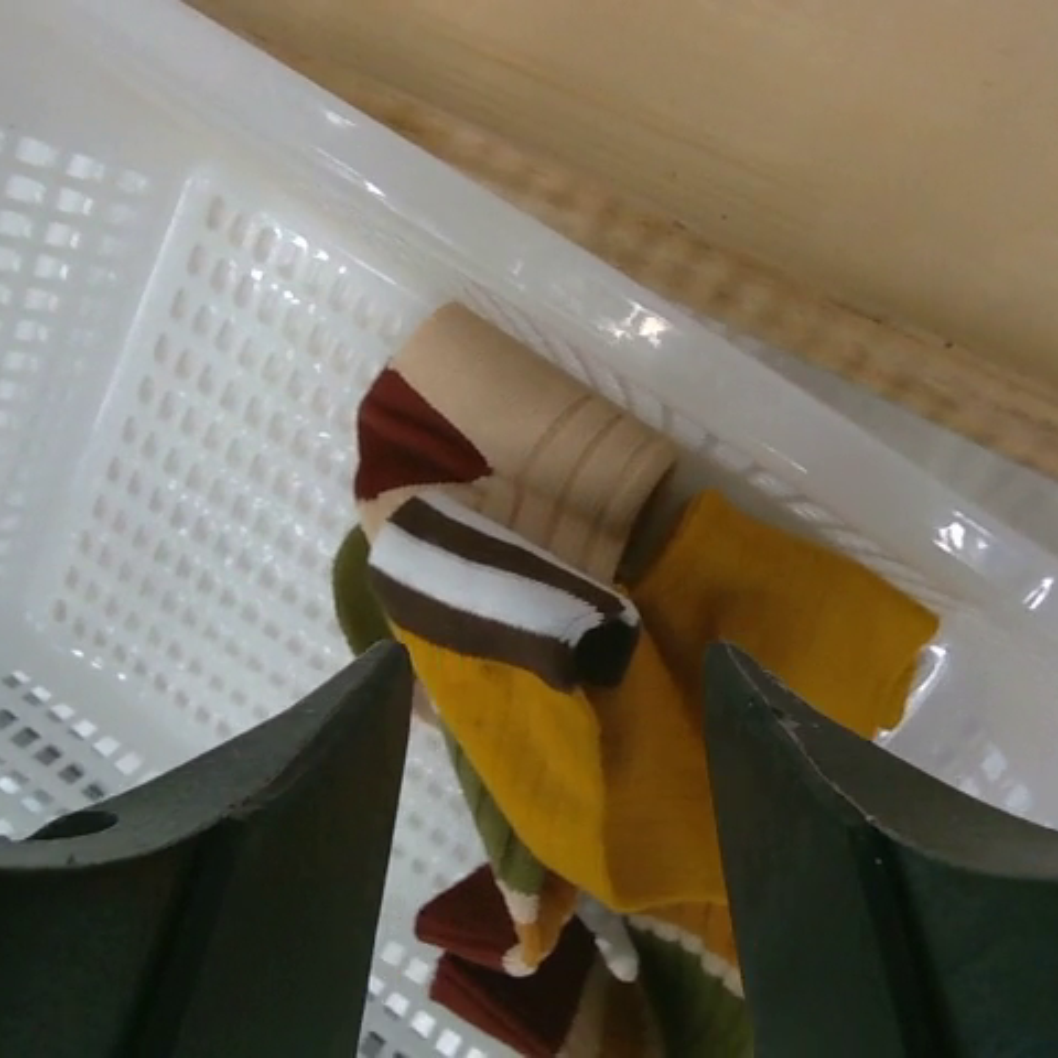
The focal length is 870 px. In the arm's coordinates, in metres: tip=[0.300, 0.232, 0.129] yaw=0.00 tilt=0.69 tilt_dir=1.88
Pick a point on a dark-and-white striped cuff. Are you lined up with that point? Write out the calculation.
Dark-and-white striped cuff: at (461, 583)
Where the gripper would land, going straight down: (608, 584)
Offset right in the image ≈ -0.035 m
Offset up in the image ≈ -0.002 m
Image right, in the arm's axes = (cos(yaw), sin(yaw)) = (cos(0.00), sin(0.00)) = (1.000, 0.000)
Image up, in the arm's axes = (-sin(yaw), cos(yaw)) = (0.000, 1.000)
Move = offset right × image right + offset up × image up = -0.035 × (1.000, 0.000) + (-0.002) × (0.000, 1.000) = (-0.035, -0.002) m
New position = tip + move = (0.300, 0.232) + (-0.035, -0.002) = (0.265, 0.230) m
Length of the move = √((-0.035)² + (-0.002)²) = 0.035 m
Lined up (within 0.02 m)? 0.035 ≥ 0.02, so no
